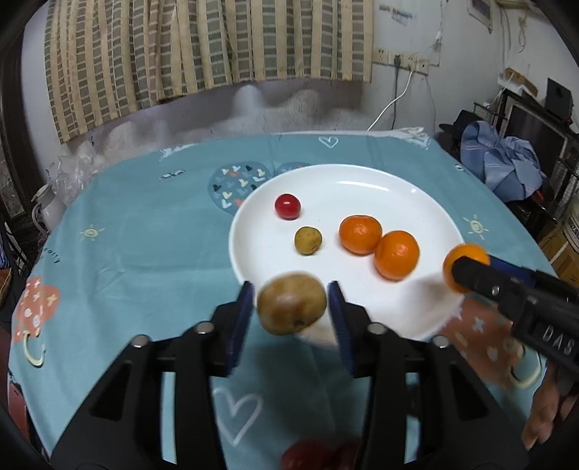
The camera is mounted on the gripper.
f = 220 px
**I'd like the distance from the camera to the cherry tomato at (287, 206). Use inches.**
10.0 in.

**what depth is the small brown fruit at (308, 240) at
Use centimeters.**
21.7 cm.

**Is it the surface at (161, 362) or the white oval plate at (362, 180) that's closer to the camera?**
The surface at (161, 362).

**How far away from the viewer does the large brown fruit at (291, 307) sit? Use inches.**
3.9 in.

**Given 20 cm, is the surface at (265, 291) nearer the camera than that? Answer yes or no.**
Yes.

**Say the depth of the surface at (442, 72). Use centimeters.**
73.2 cm.

